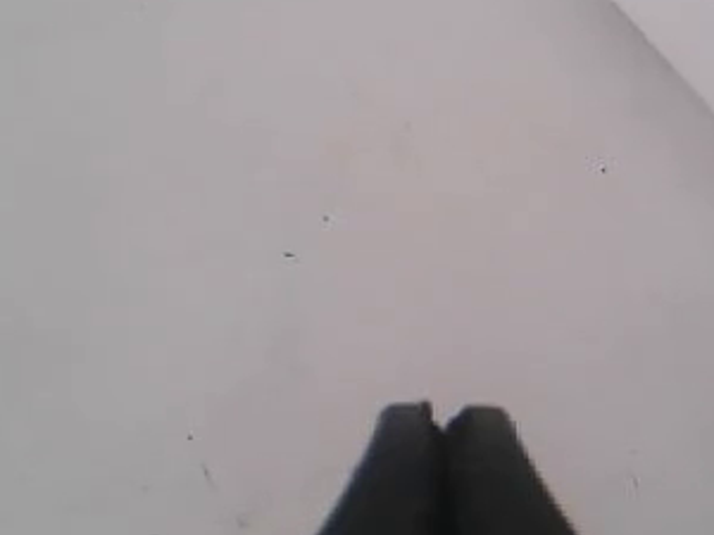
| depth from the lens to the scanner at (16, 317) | Not found |
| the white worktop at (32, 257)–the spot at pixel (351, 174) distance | 97mm |
